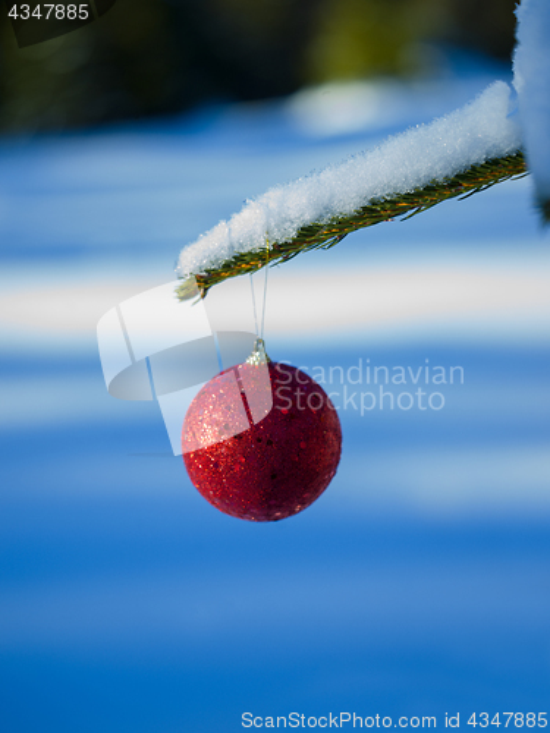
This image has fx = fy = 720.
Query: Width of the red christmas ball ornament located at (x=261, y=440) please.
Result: 6.0 cm.
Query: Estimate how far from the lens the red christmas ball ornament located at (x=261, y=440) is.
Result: 26.8 cm.
